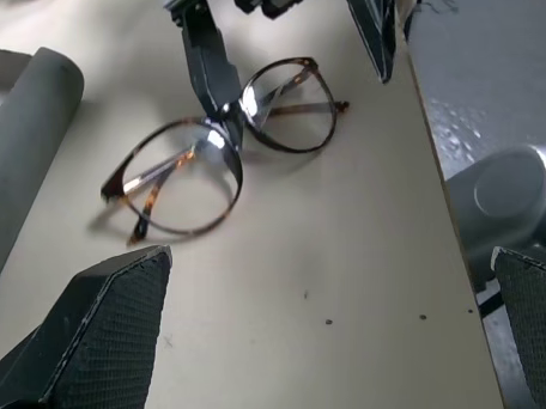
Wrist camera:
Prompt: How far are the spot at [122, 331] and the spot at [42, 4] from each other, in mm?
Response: around 319 mm

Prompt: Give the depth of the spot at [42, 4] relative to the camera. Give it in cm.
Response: around 32.2 cm

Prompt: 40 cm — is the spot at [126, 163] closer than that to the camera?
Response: yes

